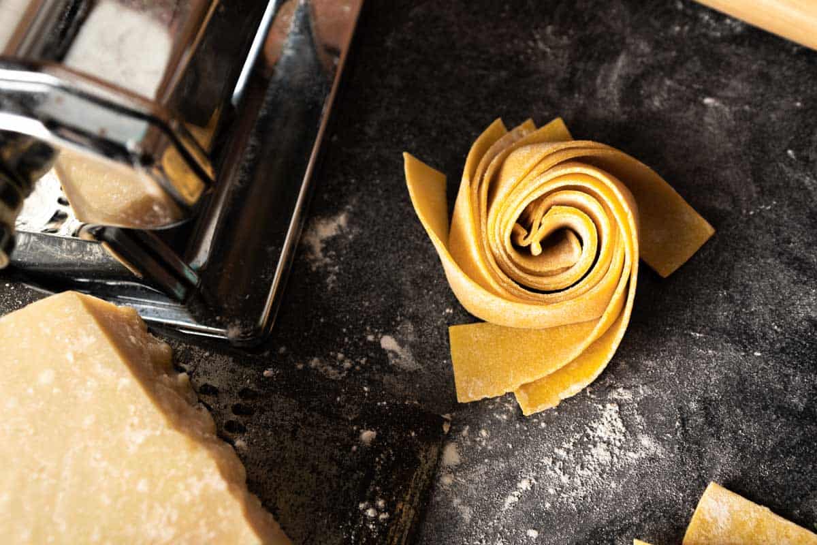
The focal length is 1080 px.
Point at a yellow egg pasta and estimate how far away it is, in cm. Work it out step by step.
Position in the image: (548, 256)
Edge pixels: (494, 396), (587, 143)
Size in the image = √((587 - 494)² + (396 - 143)²) = 270 px
Physical size ≈ 9.0 cm
Depth = focal length · physical size / size in the image = 1080 · 9.0 / 270 = 36.0 cm
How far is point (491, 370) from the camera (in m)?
0.36
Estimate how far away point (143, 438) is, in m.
0.31
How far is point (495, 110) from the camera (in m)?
0.40
